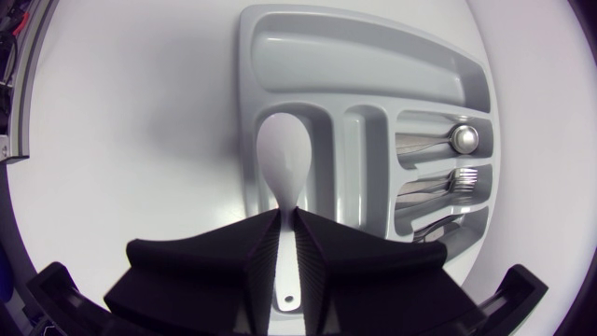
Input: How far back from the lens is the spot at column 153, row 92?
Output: 155 millimeters
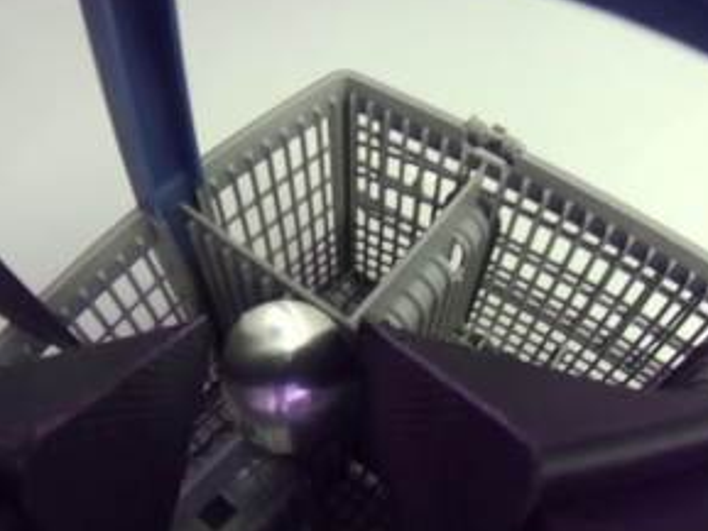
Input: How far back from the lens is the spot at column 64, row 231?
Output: 289 millimeters
